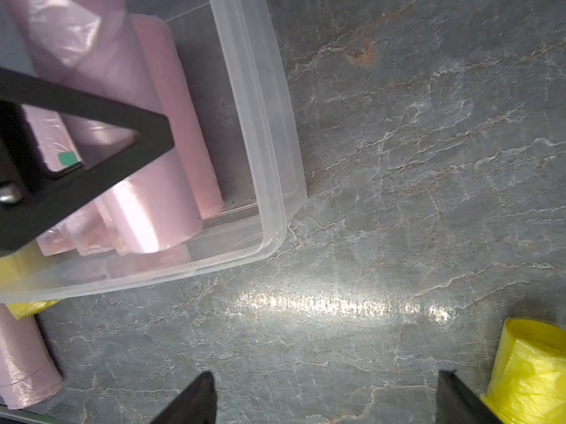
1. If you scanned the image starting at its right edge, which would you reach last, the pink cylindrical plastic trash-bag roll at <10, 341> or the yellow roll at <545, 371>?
The pink cylindrical plastic trash-bag roll
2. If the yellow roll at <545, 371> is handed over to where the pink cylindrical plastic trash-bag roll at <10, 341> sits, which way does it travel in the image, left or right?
Left
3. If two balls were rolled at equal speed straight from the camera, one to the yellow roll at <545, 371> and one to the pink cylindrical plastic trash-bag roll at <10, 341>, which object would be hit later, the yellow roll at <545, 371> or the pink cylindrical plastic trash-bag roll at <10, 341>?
The pink cylindrical plastic trash-bag roll
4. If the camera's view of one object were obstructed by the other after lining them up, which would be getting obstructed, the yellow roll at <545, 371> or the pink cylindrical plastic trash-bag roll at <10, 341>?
The pink cylindrical plastic trash-bag roll
